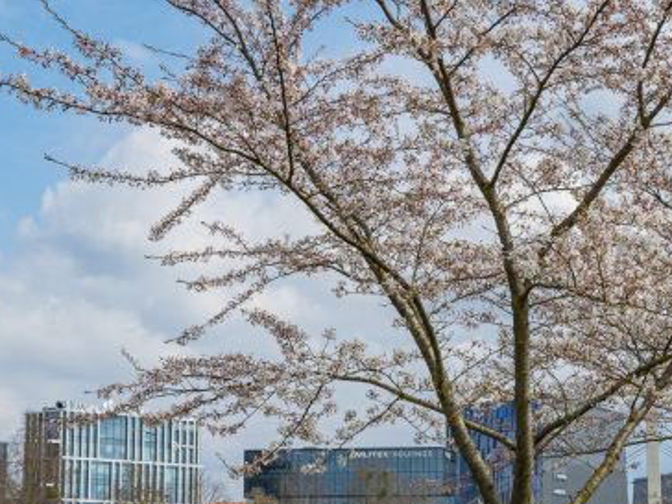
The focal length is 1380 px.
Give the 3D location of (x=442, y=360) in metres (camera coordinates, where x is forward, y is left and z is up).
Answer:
(15.61, -1.20, -1.22)

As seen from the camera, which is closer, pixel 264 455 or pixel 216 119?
pixel 216 119

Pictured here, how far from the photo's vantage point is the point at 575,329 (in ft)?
56.3

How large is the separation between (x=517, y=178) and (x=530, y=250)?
60.9 inches

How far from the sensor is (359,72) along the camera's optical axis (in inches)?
584

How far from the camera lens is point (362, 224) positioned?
49.3ft

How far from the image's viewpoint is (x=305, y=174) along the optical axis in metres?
14.2

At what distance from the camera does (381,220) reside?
52.3ft

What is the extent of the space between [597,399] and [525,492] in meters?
1.37

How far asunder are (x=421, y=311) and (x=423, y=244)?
31.0 inches

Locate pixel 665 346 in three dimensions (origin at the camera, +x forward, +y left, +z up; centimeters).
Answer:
(1452, -346, -98)

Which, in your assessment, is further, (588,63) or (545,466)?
(545,466)

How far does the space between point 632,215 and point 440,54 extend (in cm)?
267

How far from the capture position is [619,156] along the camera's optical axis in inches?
536

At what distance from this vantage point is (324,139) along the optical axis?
15032 mm

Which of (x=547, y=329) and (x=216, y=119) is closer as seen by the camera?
(x=216, y=119)

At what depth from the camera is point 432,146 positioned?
1553 centimetres

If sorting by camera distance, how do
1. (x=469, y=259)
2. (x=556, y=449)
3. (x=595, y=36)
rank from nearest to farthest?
(x=595, y=36) → (x=469, y=259) → (x=556, y=449)

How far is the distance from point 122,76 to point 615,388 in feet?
22.5

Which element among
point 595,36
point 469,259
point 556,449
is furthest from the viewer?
point 556,449

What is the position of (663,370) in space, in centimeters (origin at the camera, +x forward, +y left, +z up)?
(1695, -401, -143)

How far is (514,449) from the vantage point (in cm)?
1646

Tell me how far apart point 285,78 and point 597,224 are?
12.2 feet
